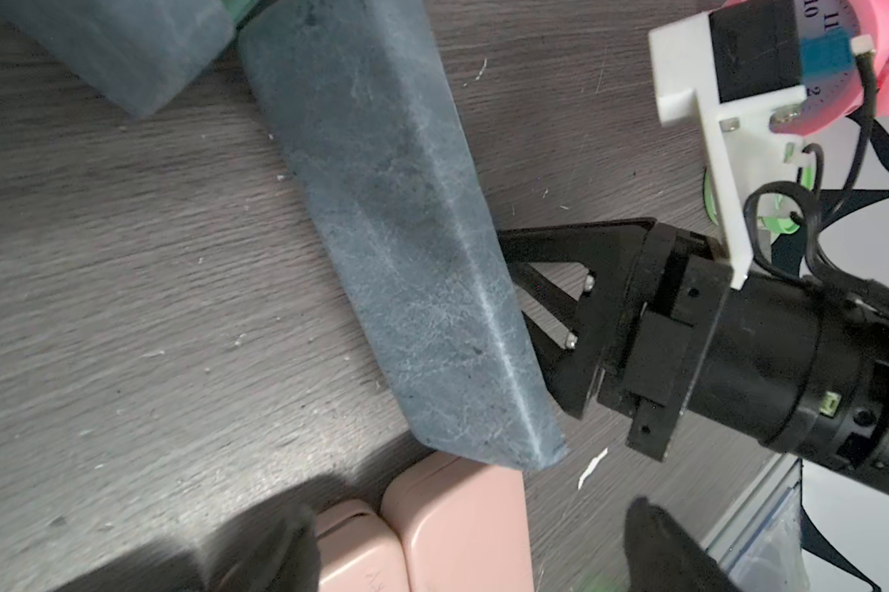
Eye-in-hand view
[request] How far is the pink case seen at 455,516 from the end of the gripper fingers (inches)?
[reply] about 5.1in
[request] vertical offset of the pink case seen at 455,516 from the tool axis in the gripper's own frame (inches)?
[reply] 4.0in down
